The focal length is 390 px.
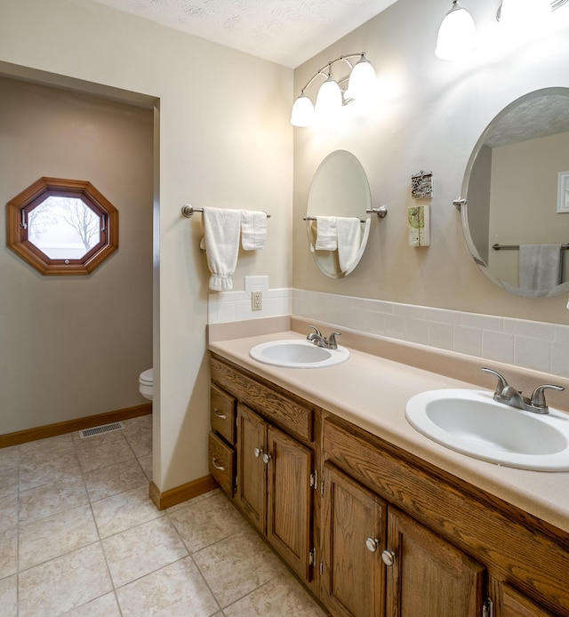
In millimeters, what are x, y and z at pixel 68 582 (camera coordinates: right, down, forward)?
(-842, 1066, 1500)

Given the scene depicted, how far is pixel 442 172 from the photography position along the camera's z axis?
4.81ft

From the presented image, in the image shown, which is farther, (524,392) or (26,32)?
(26,32)

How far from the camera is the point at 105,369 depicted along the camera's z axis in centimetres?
286

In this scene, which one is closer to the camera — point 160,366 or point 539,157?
point 539,157

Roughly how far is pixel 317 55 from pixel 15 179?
198 cm

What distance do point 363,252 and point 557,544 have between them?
4.28ft

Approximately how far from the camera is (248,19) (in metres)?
1.74

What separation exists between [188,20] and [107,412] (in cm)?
254

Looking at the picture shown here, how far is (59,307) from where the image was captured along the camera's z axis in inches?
104

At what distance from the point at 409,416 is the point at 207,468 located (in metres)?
1.42

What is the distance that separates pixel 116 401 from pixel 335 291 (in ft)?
6.48

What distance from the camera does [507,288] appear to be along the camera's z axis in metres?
1.27

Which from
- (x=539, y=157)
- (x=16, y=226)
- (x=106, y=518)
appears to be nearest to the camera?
(x=539, y=157)

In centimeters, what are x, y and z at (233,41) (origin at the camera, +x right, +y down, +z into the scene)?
(-26, -133, 192)

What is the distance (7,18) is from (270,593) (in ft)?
7.95

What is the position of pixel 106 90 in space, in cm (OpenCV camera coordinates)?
(-79, -97, 172)

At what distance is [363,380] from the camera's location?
4.56ft

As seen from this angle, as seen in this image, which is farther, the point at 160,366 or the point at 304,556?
the point at 160,366

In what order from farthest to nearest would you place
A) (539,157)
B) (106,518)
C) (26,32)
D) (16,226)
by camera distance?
(16,226) > (106,518) > (26,32) > (539,157)

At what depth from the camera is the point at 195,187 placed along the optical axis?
1917 mm

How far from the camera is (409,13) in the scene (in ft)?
5.14

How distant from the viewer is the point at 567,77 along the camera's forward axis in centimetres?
112
